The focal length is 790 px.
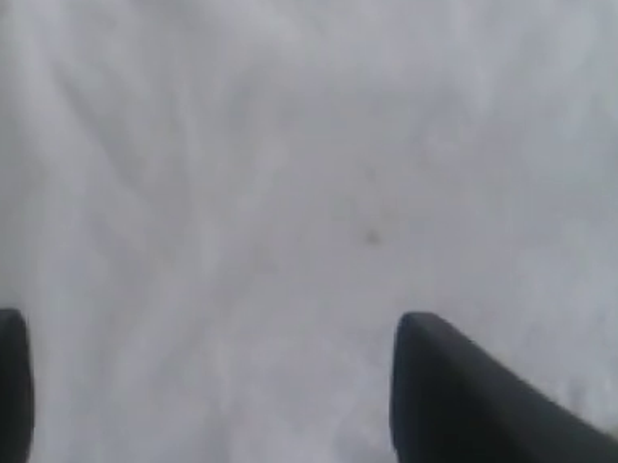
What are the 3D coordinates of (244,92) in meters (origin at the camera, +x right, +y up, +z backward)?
(-0.018, 0.039, -0.223)

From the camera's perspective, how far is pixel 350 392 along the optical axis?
260 millimetres

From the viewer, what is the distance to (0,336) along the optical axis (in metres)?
0.104

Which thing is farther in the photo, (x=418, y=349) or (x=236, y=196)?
(x=236, y=196)

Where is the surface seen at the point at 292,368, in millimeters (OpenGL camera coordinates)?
(-5, -42, -246)

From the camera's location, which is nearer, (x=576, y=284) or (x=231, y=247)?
(x=231, y=247)

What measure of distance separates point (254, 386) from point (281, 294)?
0.094 ft

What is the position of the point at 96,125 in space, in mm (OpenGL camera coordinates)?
(-55, 27, -200)

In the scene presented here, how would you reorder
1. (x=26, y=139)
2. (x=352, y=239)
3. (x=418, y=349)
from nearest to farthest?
(x=418, y=349) < (x=26, y=139) < (x=352, y=239)

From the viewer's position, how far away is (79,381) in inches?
8.14

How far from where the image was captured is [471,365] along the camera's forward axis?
4.17 inches

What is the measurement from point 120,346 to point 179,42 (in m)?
0.084

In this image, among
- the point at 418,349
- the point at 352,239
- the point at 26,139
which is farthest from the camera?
the point at 352,239

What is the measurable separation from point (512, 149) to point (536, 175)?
16mm

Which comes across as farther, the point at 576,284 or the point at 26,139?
the point at 576,284

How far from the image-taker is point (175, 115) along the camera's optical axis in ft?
0.696

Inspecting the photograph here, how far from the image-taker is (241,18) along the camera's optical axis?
0.722ft

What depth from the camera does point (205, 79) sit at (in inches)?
8.50

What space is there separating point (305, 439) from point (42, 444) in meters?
0.085

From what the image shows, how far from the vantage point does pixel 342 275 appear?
0.252m

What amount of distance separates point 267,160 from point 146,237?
43 millimetres

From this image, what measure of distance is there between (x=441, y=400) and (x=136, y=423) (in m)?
0.138

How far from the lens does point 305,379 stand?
0.817 feet
